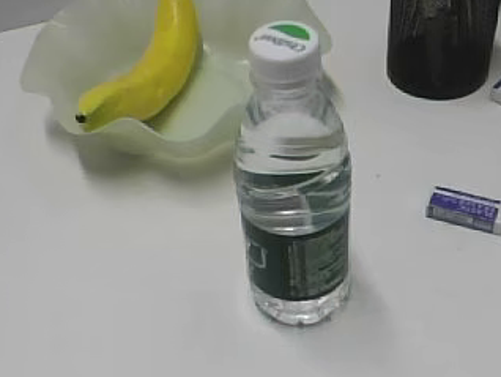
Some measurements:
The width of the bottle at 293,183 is 2.3 inches.
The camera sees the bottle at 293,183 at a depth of 14.4 inches.
